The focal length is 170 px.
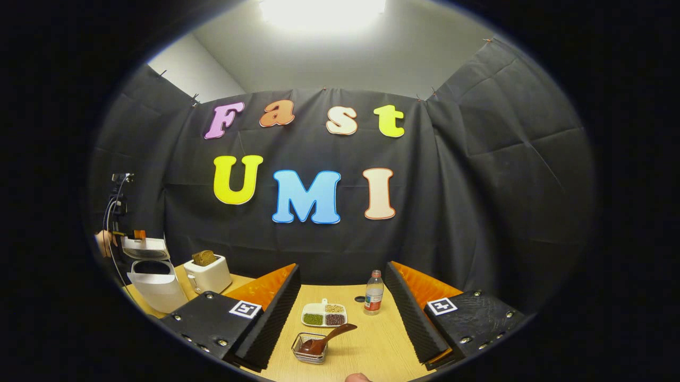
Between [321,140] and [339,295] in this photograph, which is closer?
[339,295]

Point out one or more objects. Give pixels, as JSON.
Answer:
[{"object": "white cooker", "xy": [151, 284]}, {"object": "wooden spoon", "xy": [325, 339]}]

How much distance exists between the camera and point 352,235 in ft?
2.812

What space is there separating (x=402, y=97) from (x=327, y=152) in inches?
31.86

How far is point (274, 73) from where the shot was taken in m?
1.737

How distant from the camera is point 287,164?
889mm

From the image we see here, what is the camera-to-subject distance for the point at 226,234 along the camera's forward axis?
0.817 metres

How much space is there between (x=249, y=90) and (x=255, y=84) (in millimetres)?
208

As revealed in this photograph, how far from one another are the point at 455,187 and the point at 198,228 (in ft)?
4.954

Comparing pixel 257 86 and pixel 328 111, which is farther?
pixel 257 86

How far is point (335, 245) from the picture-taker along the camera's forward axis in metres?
0.847

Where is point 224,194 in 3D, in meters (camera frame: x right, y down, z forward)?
(-0.678, 0.005, 0.822)

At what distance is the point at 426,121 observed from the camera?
96.5 centimetres

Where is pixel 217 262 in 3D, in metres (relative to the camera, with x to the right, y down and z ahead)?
(-0.526, 0.329, 0.525)

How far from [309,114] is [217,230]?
3.274ft

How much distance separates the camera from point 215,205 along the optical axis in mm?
816

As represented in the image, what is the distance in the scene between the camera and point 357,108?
0.993m

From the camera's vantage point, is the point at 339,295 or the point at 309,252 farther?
the point at 309,252
